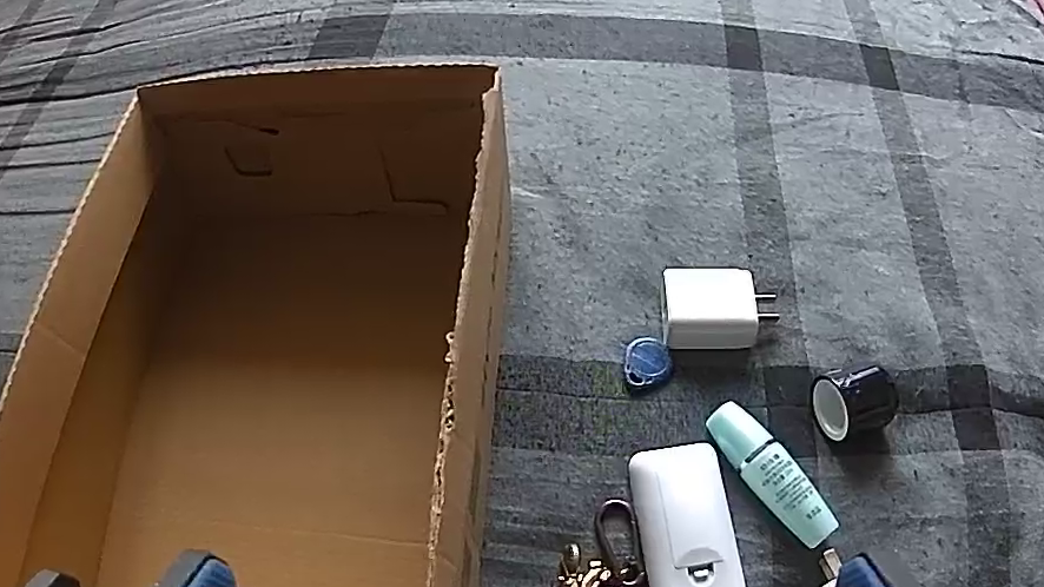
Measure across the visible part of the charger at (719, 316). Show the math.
True size ≈ 4.5 cm
Edge pixels: (719, 269), (719, 348)
Size in pixels = 348 - 269 = 79 px
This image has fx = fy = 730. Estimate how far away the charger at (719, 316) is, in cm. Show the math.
Depth = focal length * true size / size in pixels = 730 * 4.5 / 79 = 41.6 cm
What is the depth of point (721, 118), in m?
0.482
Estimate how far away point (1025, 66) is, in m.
0.511
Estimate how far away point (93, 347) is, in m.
0.333
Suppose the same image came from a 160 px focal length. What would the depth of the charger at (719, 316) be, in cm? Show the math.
Depth = focal length * true size / size in pixels = 160 * 4.5 / 79 = 9.1 cm
